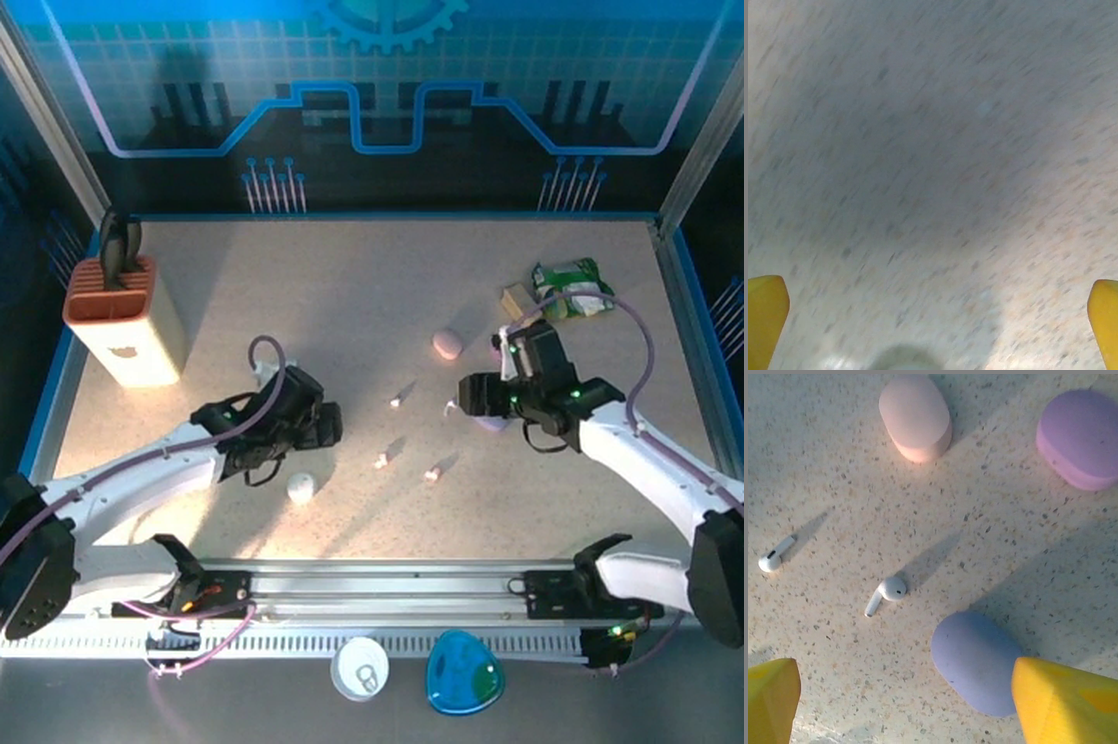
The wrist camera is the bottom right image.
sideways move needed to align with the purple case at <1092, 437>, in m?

0.102 m right

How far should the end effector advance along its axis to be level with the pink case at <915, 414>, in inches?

5.8 in

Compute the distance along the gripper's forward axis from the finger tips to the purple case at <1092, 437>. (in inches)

4.2 in

